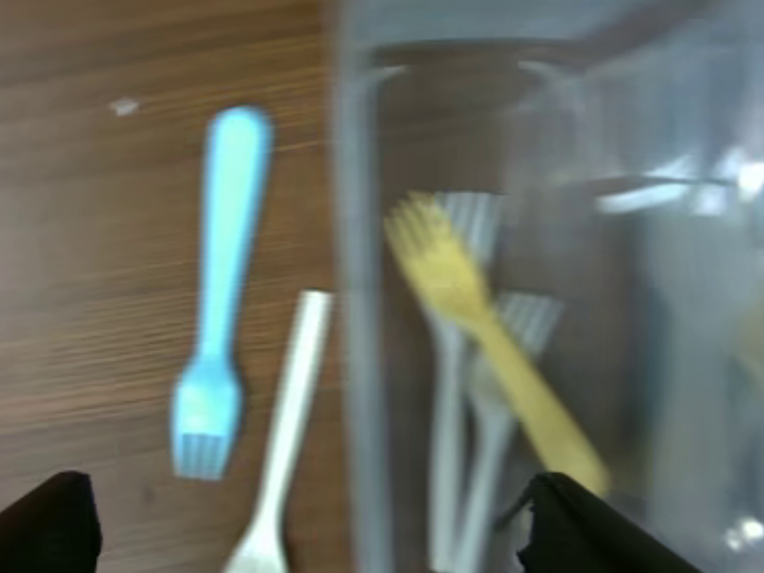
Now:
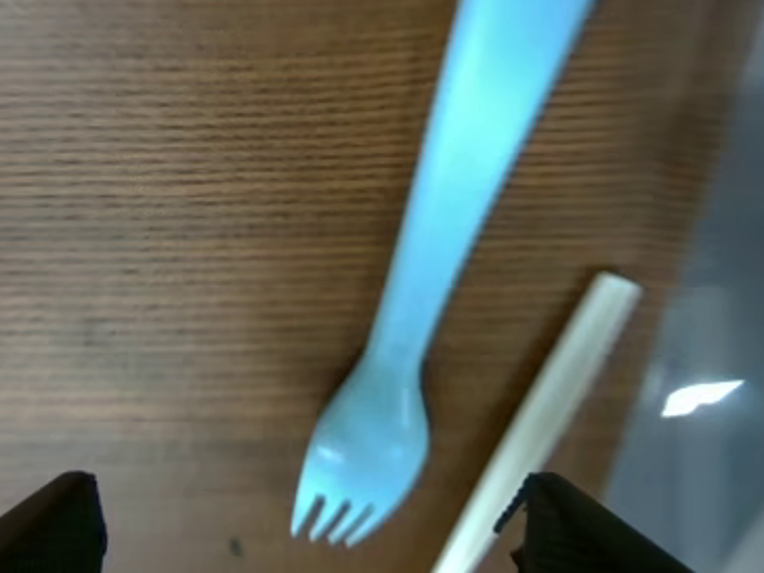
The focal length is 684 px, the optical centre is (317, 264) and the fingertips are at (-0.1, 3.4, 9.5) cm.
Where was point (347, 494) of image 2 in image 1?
[204, 444]
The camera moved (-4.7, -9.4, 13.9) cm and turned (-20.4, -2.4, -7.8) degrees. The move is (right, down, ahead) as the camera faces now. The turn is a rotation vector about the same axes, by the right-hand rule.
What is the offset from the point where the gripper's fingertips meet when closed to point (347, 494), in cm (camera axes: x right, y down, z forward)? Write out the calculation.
Match in image 1: (204, 444)
Lens distortion: small
With the camera's turn undone = (204, 444) rotated by (20.4, 2.4, 7.8) degrees = (230, 182)
Parallax in y = 182 - 494 = -312 px
Pixels from centre = 182 - 264 = -82 px
Depth = (focal length · move down - pixels from centre · move ahead) / parallax = (684 · (-9.4) - (-82) · 13.9) / (-312) = (-6429.6 - (-1139.8)) / (-312) = -5289.8 / (-312) = 17.0 cm
Right of the camera = (x - centre x) · depth / focal length = (347 - 317) · 17.0 / 684 = 0.7 cm
Down from the camera = (y - centre y) · depth / focal length = (494 - 264) · 17.0 / 684 = 5.7 cm
From the fingertips = (right, down, depth) - fingertips = (0.7, 5.7, 17.0) - (-0.1, 3.4, 9.5) = (0.8, 2.3, 7.5) cm
Between the fingers? no
